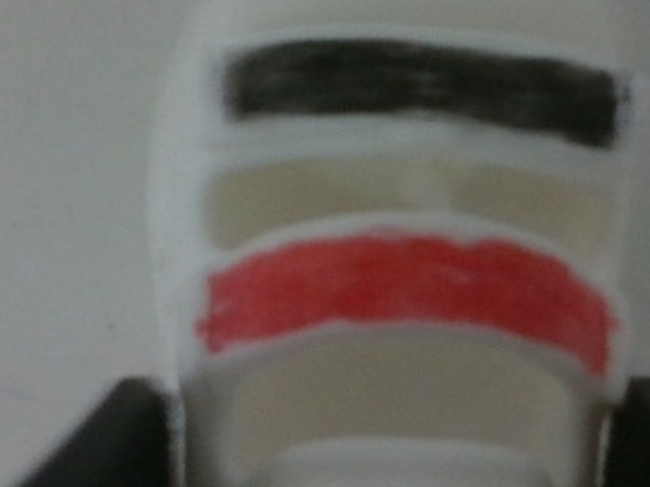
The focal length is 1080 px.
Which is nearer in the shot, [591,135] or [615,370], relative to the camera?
[591,135]

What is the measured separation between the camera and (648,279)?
0.509 ft

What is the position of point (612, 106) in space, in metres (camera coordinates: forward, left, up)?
(0.108, -0.029, 0.014)

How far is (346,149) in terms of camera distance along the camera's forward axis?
0.101m

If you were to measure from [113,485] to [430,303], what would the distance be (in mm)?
31

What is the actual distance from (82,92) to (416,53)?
0.211 feet

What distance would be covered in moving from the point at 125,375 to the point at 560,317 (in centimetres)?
7.3

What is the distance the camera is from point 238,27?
0.106 m

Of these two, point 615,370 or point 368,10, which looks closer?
point 368,10

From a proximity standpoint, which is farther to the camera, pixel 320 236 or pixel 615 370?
pixel 615 370

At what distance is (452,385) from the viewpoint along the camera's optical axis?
0.319ft

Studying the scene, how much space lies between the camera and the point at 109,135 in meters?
0.151

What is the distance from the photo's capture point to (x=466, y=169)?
102mm

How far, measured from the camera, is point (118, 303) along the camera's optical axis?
0.153 meters

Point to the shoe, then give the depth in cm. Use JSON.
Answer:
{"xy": [401, 147], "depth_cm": 10.1}

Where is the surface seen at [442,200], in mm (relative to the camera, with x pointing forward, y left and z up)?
(101, -11, 4)

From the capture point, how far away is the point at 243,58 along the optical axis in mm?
103

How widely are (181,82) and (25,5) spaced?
2.4cm
